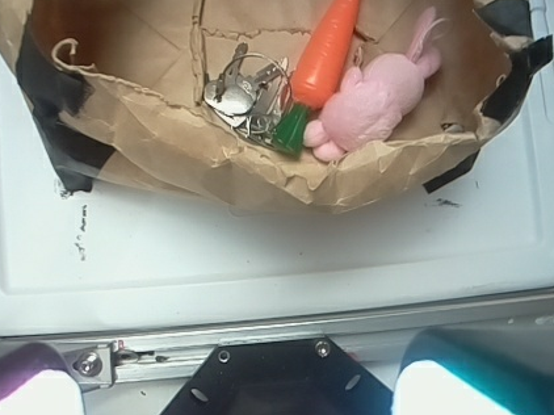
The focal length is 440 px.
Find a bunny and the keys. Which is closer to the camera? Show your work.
Bunny: at (381, 92), depth ≈ 24.2 cm
Keys: at (246, 91), depth ≈ 28.1 cm
Compare the depths: 24.2 < 28.1
Closer to the camera: bunny
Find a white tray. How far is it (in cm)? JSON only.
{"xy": [256, 264], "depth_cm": 27.8}
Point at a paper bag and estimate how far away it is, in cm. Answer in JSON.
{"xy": [152, 137], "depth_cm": 16.4}
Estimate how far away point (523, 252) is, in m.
0.272
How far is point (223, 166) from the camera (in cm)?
16.1
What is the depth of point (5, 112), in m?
0.290
